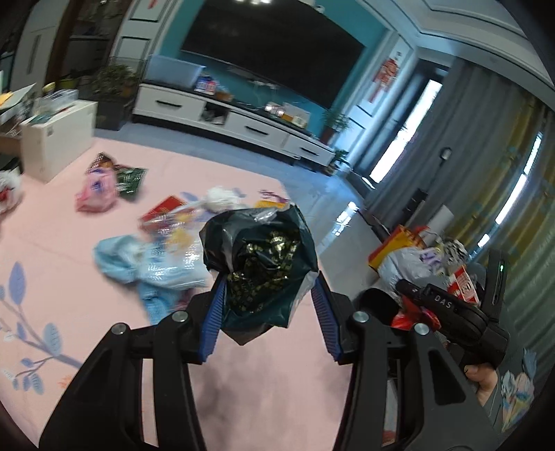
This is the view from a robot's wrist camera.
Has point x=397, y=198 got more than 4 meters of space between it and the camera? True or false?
False.

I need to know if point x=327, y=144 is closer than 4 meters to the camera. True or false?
True.

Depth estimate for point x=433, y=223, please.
Roughly 1.45 meters from the viewpoint.

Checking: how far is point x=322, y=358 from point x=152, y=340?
0.30 meters

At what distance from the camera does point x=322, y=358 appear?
0.28 meters.

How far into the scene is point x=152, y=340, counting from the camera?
0.06 meters or so.

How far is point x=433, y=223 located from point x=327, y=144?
Around 1.44 meters.

